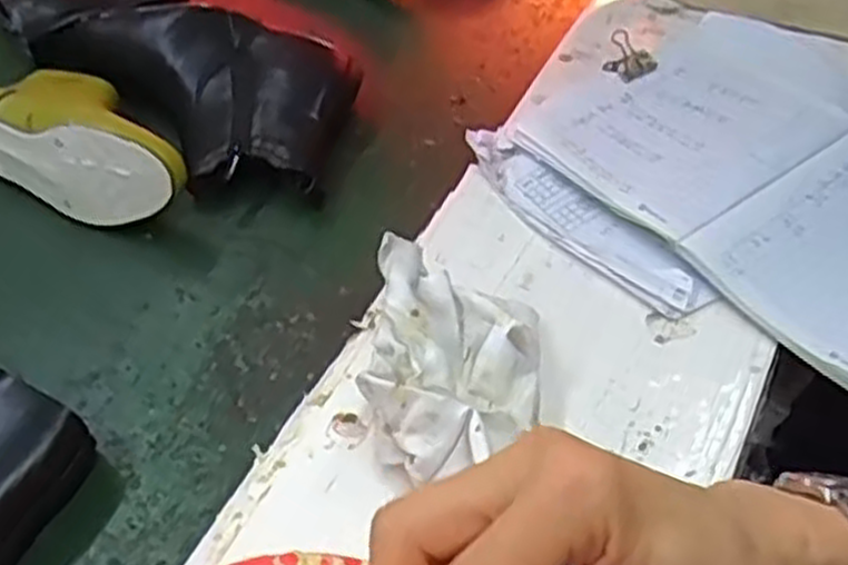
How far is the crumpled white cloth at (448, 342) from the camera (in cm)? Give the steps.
Edge pixels: (412, 241), (412, 483)
Real span ≈ 13.4 cm
Span in the image = 483 - 241 = 242 px
Focal length ≈ 890 px
Depth = focal length × real span / span in the image = 890 × 13.4 / 242 = 49.3 cm
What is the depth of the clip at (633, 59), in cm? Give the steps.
Edge pixels: (612, 32), (653, 71)
Real span ≈ 4.4 cm
Span in the image = √((653 - 612)² + (71 - 32)²) = 57 px
Depth = focal length × real span / span in the image = 890 × 4.4 / 57 = 68.7 cm
